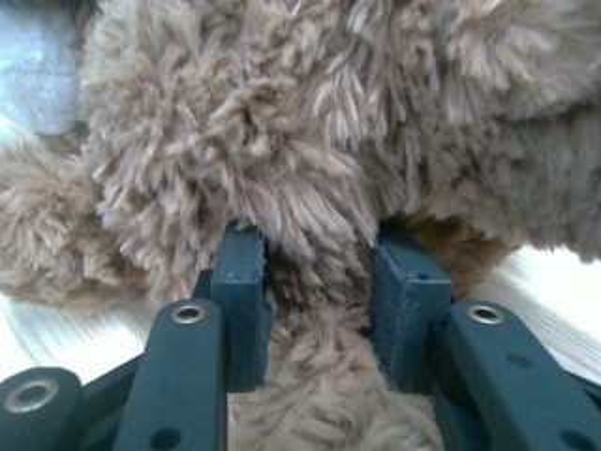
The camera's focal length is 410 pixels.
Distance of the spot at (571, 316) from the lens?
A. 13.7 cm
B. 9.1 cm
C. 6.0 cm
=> A
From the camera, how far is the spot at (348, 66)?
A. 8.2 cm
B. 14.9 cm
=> A
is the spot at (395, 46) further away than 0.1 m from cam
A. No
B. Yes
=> A
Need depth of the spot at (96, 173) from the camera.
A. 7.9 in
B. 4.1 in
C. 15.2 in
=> B
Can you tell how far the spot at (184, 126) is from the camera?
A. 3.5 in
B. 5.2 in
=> A
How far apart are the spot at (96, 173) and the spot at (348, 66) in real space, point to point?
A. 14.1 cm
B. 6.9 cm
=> B
